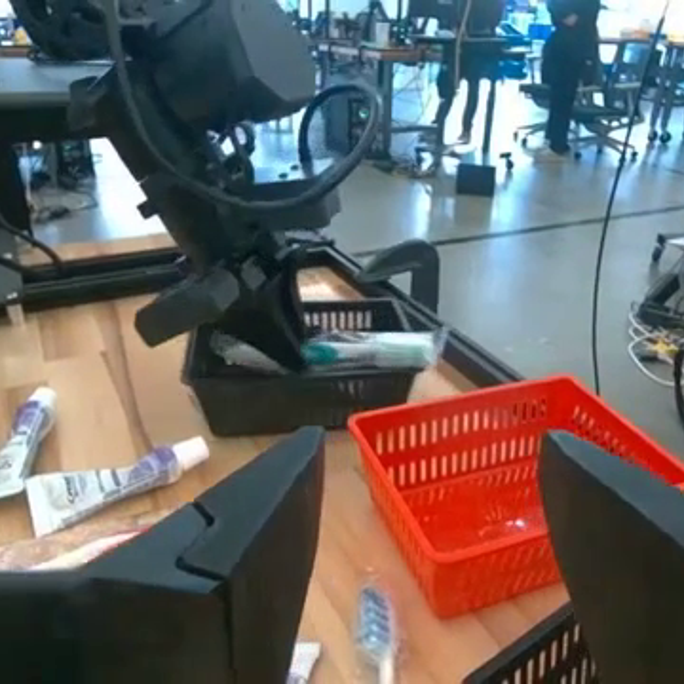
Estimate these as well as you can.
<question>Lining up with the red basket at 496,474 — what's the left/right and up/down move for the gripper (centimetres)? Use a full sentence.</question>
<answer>The horizontal and vertical correction to target the red basket at 496,474 is 5.7 cm to the right and 15.4 cm down.</answer>
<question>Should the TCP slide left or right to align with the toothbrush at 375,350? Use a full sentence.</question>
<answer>With respect to the fingers, the toothbrush at 375,350 is located on the left.</answer>
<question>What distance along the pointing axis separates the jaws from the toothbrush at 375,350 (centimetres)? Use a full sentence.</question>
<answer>For the fingertips to be even with the toothbrush at 375,350, the arm must advance 27.5 cm.</answer>
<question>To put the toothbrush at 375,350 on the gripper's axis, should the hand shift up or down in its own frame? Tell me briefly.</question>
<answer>You'd move down.</answer>
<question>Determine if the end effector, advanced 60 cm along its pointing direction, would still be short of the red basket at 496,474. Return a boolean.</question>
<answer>False</answer>
